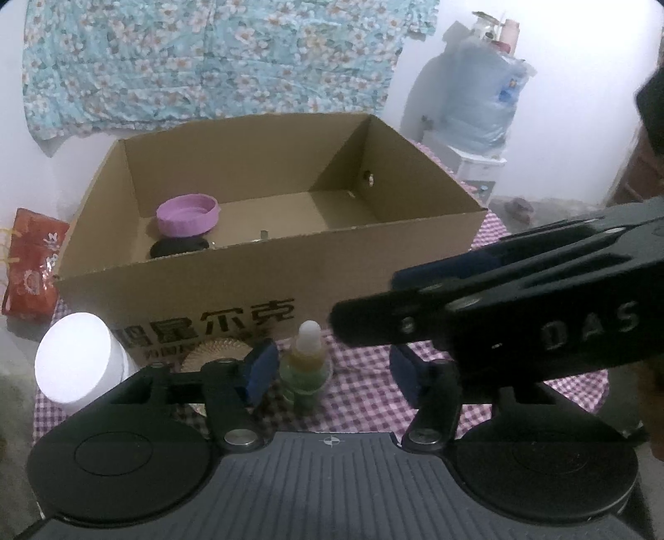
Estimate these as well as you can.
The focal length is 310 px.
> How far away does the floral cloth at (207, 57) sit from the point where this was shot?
Close to 26.3 inches.
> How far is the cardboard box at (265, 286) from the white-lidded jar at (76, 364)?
Looks like 4.7 inches.
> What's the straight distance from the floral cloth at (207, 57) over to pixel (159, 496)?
About 37.7 inches.
